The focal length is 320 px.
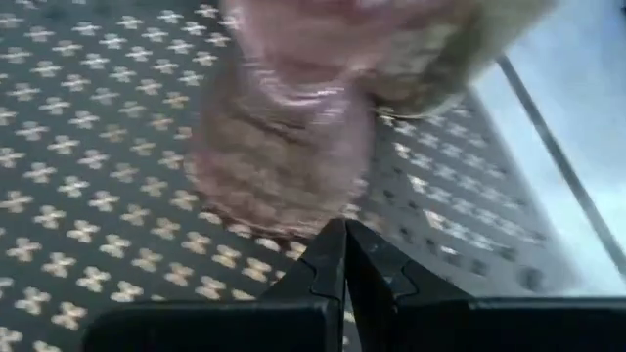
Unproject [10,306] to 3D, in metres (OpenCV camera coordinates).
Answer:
(-0.190, 0.079, 0.193)

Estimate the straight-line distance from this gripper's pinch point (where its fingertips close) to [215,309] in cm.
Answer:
7.8

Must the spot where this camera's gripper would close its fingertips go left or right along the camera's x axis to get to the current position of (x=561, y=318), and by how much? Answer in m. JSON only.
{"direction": "right", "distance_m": 0.017}

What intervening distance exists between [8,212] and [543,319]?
0.949 ft

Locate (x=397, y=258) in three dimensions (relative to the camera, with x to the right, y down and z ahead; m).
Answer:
(0.019, 0.019, 0.075)

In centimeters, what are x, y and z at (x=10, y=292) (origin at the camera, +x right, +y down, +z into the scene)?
(-19.2, 7.1, 19.5)

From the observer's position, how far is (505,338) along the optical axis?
0.04m

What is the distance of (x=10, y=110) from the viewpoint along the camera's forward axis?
0.743 feet

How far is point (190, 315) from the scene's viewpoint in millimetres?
34

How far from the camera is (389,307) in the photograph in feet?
0.20

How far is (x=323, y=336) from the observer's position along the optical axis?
35mm

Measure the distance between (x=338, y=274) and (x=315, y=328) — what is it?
0.109ft

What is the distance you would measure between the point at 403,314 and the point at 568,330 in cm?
2.4

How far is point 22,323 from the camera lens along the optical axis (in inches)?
7.56

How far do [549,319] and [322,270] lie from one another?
0.04m

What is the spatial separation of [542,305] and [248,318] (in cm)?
3.2

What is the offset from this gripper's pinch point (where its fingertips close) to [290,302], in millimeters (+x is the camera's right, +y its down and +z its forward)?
(-14, -5, -74)

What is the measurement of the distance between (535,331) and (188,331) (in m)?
0.04

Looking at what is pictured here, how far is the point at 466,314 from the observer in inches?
1.41

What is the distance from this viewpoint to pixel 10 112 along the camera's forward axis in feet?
0.74

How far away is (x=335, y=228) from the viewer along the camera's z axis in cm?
9.6
